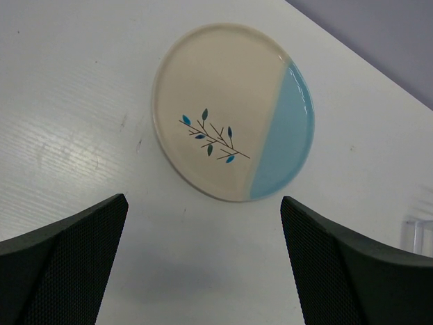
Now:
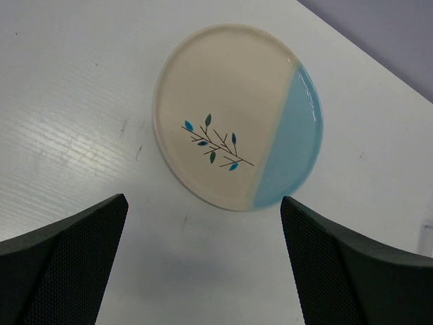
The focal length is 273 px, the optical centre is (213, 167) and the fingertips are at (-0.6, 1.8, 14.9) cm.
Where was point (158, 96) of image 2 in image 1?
[156, 91]
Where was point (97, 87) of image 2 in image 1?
[97, 83]
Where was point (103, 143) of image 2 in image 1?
[104, 137]
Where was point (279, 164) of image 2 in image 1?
[273, 157]
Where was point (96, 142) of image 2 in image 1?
[97, 136]
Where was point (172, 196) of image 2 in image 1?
[171, 188]
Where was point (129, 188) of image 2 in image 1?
[130, 181]
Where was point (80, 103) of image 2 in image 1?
[81, 98]
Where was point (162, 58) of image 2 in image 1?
[160, 55]
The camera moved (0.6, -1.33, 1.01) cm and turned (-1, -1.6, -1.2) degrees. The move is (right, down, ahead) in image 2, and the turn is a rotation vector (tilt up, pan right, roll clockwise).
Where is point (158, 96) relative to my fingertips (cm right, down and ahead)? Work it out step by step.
Match in image 1: (156, 91)
Lens distortion: small, but the shift is too small to rely on once the turn is undone
Estimated depth ≈ 28.0 cm
Right of the camera = (x - centre x) * depth / focal length = (158 - 213) * 28.0 / 273 = -5.6 cm
Down from the camera = (y - centre y) * depth / focal length = (96 - 167) * 28.0 / 273 = -7.3 cm
From the fingertips = (right, down, depth) - fingertips = (-5.6, -7.3, 28.0) - (-0.6, 1.8, 14.9) = (-5.0, -9.1, 13.1) cm
Between the fingers? no
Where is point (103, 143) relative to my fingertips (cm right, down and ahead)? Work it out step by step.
Match in image 1: (104, 137)
Lens distortion: small
With the camera's turn undone = (104, 137) rotated by (1, 1.6, 1.2) degrees = (113, 130)
Parallax in y = 130 - 143 = -13 px
Pixels from centre = 130 - 167 = -37 px
Depth = (focal length * move down - pixels from centre * move ahead) / parallax = (273 * (-1.33) - (-37) * 1.01) / (-13) = (-363.09 - (-37.37)) / (-13) = -325.72 / (-13) = 25.1 cm
Right of the camera = (x - centre x) * depth / focal length = (103 - 213) * 25.1 / 273 = -10.1 cm
Down from the camera = (y - centre y) * depth / focal length = (143 - 167) * 25.1 / 273 = -2.2 cm
From the fingertips = (right, down, depth) - fingertips = (-10.1, -2.2, 25.1) - (-0.6, 1.8, 14.9) = (-9.5, -4.0, 10.2) cm
Between the fingers? no
